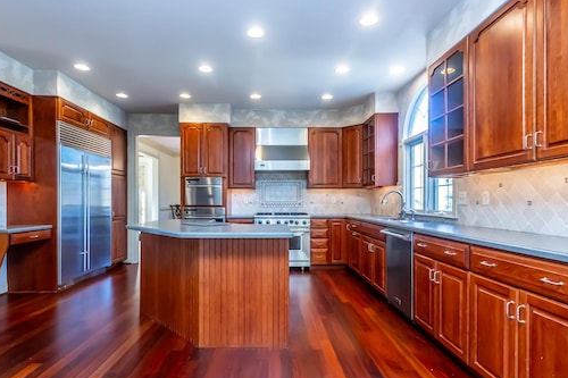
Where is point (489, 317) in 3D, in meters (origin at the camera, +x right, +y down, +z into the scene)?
(1.18, 0.74, 1.93)

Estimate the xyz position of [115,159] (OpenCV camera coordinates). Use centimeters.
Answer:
(-281, -49, 559)

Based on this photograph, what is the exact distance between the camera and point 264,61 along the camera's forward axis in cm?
386

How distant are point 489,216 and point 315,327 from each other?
5.75 feet

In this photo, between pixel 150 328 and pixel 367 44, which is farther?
pixel 367 44

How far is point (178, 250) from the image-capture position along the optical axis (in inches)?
111

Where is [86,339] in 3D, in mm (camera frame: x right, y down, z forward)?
(-1602, 1228, 2679)

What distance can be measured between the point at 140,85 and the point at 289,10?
8.82 ft

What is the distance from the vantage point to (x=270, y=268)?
2.60 m

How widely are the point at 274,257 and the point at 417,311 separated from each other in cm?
135

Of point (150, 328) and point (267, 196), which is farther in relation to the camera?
point (267, 196)

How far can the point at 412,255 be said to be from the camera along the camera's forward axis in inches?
117

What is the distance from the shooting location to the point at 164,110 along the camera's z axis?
5.93m

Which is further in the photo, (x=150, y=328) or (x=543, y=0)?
(x=150, y=328)

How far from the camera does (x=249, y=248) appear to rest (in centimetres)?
262

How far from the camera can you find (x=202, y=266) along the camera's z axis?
259cm

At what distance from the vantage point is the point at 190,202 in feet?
17.8

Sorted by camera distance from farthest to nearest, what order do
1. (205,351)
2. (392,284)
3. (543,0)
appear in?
(392,284), (205,351), (543,0)

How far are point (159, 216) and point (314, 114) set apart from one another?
493cm

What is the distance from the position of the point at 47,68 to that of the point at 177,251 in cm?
307

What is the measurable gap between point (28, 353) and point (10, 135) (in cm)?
254

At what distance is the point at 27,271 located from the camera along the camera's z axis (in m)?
4.06

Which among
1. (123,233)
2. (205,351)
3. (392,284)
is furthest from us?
(123,233)
